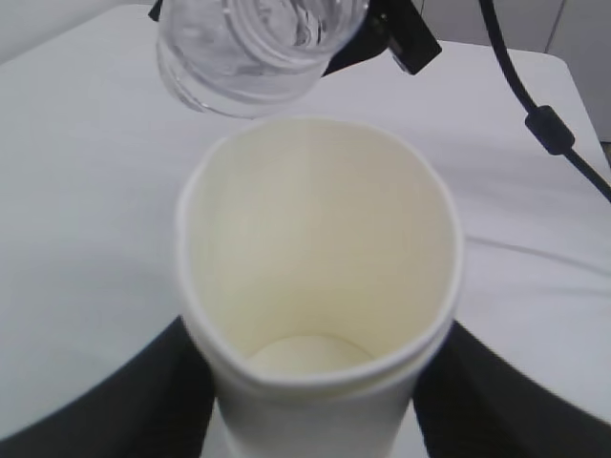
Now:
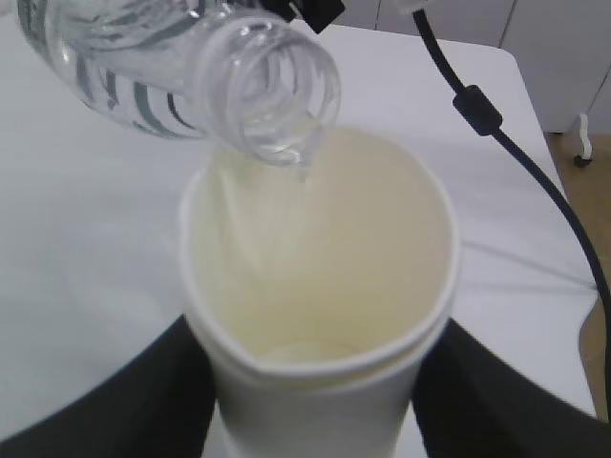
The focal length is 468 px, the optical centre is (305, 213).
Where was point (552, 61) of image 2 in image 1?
[600, 68]
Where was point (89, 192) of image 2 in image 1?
[160, 194]
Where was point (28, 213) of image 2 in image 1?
[107, 212]
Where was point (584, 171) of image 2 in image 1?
out of view
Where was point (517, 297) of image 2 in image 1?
[578, 301]
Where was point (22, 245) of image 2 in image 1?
[104, 242]
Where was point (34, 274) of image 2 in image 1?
[117, 268]
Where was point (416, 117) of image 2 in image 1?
[468, 124]
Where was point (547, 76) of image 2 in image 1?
[595, 83]
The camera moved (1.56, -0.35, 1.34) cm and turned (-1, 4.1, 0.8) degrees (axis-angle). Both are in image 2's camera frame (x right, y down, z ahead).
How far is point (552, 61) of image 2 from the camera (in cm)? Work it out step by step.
Match in image 1: (600, 68)
Lens distortion: small
Without the rotation = (600, 68) rotated by (1, -4.1, -0.8) degrees = (555, 61)
Disparity in x = 555 - 552 = 3 px, too small to triangulate
Estimated depth ≈ 146.6 cm
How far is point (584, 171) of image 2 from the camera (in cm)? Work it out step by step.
Match in image 1: out of view, so can't triangulate
Estimated depth ≈ 153.6 cm
